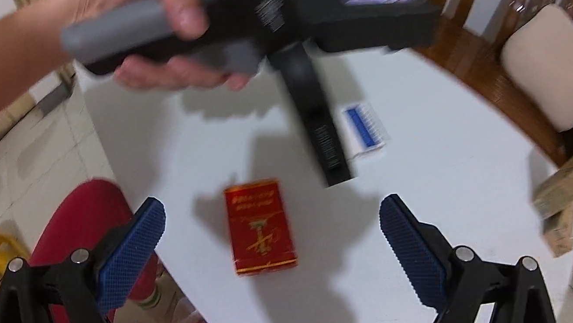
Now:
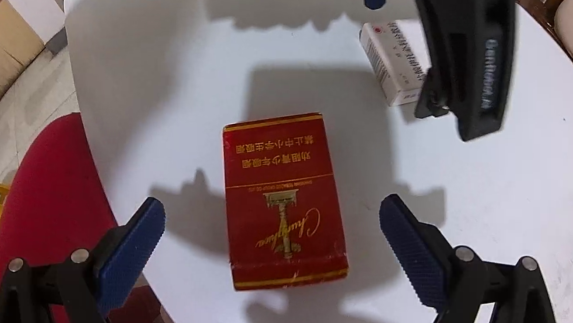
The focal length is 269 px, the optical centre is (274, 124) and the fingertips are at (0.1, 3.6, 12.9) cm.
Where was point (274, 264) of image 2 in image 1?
[257, 258]
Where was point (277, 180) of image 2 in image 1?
[255, 215]
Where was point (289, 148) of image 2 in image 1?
[261, 198]
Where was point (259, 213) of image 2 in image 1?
[247, 232]
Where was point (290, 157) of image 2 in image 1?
[261, 203]
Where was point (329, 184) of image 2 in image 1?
[282, 216]
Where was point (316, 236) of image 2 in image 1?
[278, 242]
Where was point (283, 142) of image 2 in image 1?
[257, 195]
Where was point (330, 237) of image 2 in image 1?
[285, 243]
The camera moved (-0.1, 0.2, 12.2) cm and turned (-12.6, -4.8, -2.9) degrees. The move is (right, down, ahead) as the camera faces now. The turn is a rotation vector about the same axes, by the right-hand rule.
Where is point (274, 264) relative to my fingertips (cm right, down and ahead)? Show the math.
Same point in image 1: (257, 258)
Lens distortion: too large to triangulate
Estimated depth ≈ 11.2 cm
Right of the camera ≈ 0.0 cm
Down from the camera ≈ 6.4 cm
From the fingertips = (right, down, depth) - fingertips = (0.0, 6.4, 11.2) - (0.1, 3.6, 12.9) = (-0.1, 2.8, -1.7) cm
Would closing now pinch that exact spot? no
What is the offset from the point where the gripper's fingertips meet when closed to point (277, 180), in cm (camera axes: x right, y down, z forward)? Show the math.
Same point in image 1: (255, 215)
Lens distortion: too large to triangulate
Estimated depth ≈ 12.9 cm
Right of the camera = (x - centre x) · depth / focal length = (277 - 274) · 12.9 / 269 = 0.1 cm
Down from the camera = (y - centre y) · depth / focal length = (180 - 124) · 12.9 / 269 = 2.7 cm
From the fingertips = (right, down, depth) - fingertips = (0.1, 2.7, 12.9) - (0.1, 3.6, 12.9) = (0.0, -0.9, 0.0) cm
Would closing now pinch that exact spot? yes
